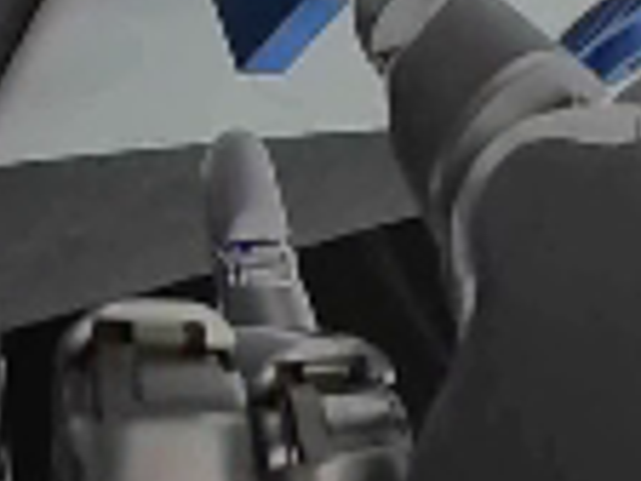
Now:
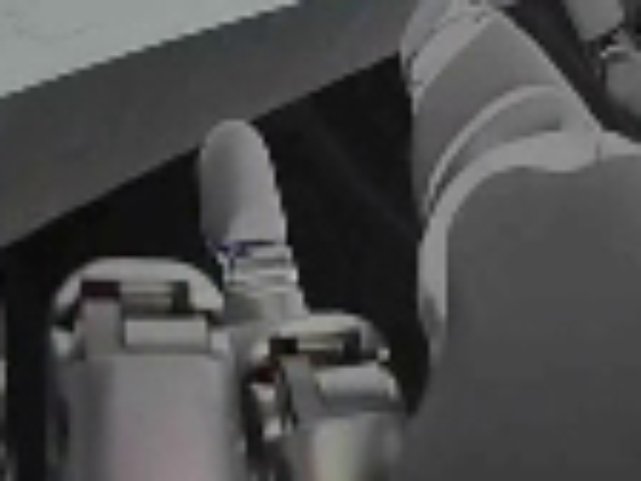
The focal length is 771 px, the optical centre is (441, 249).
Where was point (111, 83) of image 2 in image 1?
[287, 157]
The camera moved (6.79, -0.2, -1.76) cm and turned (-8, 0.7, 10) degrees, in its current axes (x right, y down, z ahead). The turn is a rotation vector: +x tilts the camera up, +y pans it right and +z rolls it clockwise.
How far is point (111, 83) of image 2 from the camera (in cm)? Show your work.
Match in image 1: (287, 157)
Lens distortion: too large to triangulate
Estimated depth ≈ 30.5 cm
